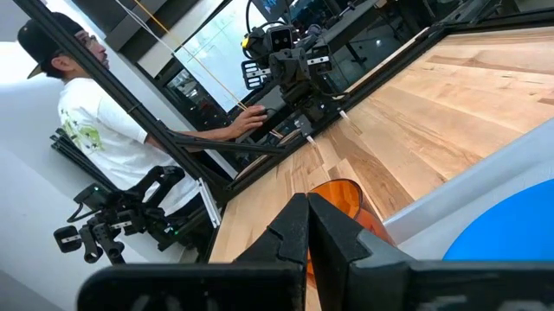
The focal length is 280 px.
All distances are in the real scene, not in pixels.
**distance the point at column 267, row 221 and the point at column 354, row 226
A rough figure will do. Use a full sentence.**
The real-world distance between the point at column 267, row 221 and the point at column 354, row 226 is approximately 0.50 metres.

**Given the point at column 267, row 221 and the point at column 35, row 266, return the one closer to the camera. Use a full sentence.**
Checking the point at column 267, row 221 against the point at column 35, row 266, the one with less depth is the point at column 267, row 221.

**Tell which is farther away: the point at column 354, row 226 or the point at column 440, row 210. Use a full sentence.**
Measured from the camera, the farther of the point at column 354, row 226 and the point at column 440, row 210 is the point at column 440, row 210.

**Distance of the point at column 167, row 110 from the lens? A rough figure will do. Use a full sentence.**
The depth of the point at column 167, row 110 is 3.71 metres.

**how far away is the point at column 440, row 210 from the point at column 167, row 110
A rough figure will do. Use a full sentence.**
Taking depth into account, the point at column 167, row 110 and the point at column 440, row 210 are 3.87 metres apart.

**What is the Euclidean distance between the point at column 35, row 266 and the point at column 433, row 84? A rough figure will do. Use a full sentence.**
A straight line from the point at column 35, row 266 to the point at column 433, row 84 would be 3.83 metres long.

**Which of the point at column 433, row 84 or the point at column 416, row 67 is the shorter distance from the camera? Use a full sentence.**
Checking the point at column 433, row 84 against the point at column 416, row 67, the one with less depth is the point at column 433, row 84.

